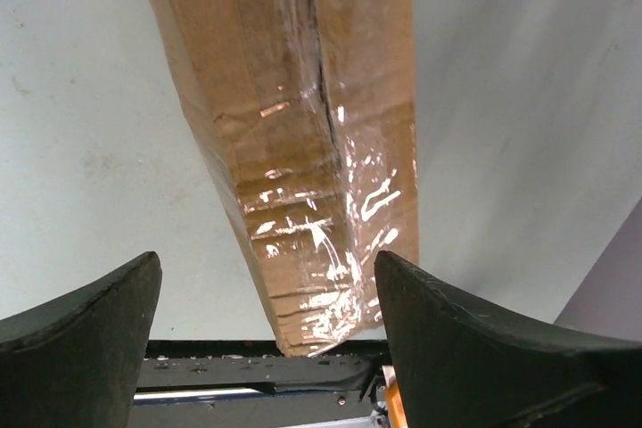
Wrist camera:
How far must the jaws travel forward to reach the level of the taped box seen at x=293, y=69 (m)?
About 0.033 m, forward only.

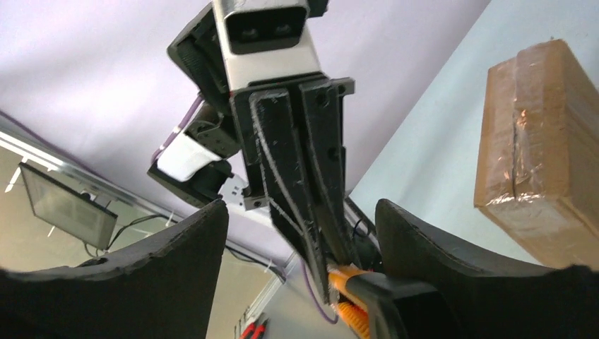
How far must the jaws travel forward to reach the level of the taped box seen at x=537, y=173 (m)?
About 0.079 m, forward only.

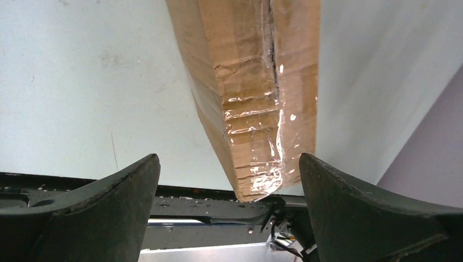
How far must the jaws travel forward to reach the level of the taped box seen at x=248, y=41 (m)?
About 0.043 m, forward only.

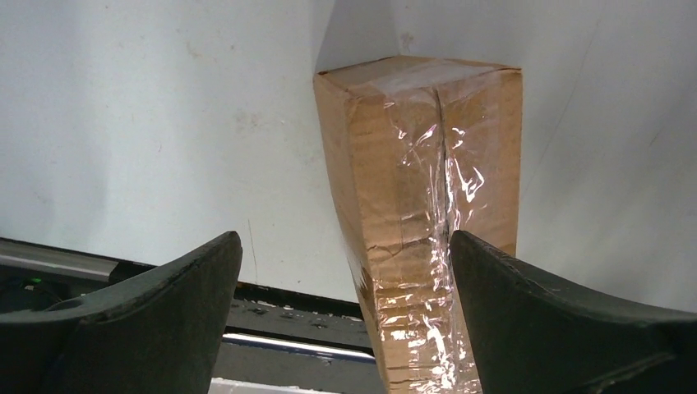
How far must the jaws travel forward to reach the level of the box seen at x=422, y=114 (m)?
About 0.032 m, forward only.

